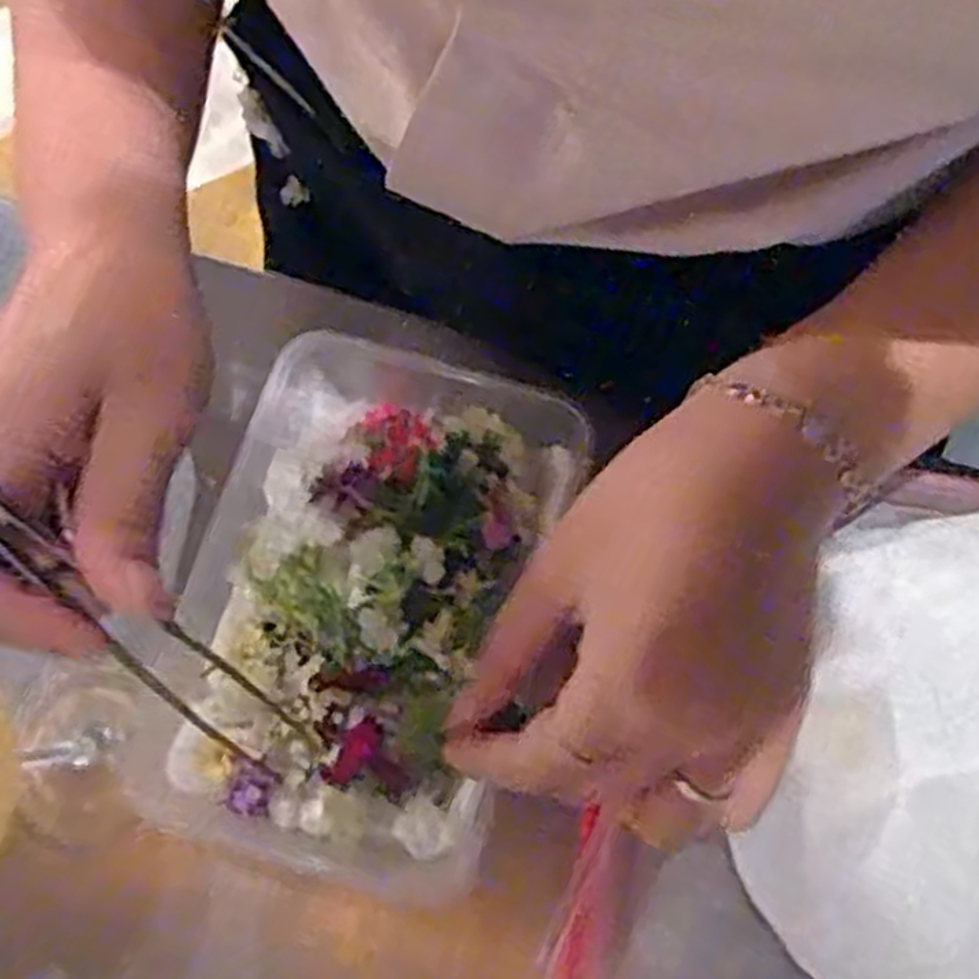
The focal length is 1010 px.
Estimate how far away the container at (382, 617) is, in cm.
37.3
